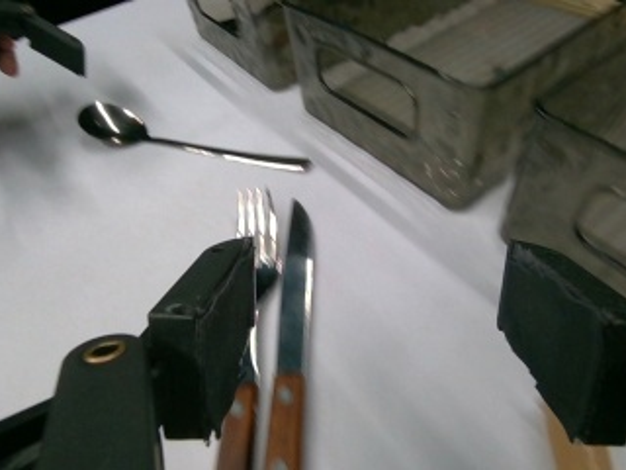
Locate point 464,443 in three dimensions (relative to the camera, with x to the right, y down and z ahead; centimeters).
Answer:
(5.7, 7.9, 15.7)

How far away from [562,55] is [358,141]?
0.120 metres

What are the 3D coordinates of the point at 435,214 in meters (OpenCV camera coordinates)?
(0.067, -0.011, 0.229)

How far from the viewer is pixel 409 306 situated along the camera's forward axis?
197mm

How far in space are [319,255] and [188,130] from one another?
6.32 inches

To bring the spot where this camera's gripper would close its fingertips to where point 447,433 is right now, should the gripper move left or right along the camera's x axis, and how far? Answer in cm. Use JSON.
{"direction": "right", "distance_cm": 3.6}

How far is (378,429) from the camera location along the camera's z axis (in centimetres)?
16.5

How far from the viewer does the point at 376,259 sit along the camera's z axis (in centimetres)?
21.7

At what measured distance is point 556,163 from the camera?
0.156m

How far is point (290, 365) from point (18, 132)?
31.7 centimetres

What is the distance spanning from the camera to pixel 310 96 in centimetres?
29.1

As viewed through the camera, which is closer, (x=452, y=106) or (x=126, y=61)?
(x=452, y=106)

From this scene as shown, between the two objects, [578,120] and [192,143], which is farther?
[192,143]

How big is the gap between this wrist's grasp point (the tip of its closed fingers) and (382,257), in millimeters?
107

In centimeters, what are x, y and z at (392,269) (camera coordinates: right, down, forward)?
(4.0, 1.7, 21.2)

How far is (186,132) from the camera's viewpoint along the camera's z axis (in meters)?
0.318

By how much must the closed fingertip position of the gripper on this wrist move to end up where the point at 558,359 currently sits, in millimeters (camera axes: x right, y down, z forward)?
(30, 16, -36)

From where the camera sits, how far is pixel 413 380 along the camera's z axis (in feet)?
0.572

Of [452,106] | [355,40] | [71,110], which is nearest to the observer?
[452,106]

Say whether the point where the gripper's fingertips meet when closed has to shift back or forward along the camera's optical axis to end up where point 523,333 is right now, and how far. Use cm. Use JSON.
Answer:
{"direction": "back", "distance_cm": 2.3}

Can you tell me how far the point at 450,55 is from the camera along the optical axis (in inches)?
12.92

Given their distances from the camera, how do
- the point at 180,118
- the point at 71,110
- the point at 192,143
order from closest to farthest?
1. the point at 192,143
2. the point at 180,118
3. the point at 71,110

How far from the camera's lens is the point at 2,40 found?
29.8cm

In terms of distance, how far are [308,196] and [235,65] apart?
7.22 inches

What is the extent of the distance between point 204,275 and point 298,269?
0.136 meters

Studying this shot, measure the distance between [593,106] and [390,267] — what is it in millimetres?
122

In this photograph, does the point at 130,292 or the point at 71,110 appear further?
the point at 71,110
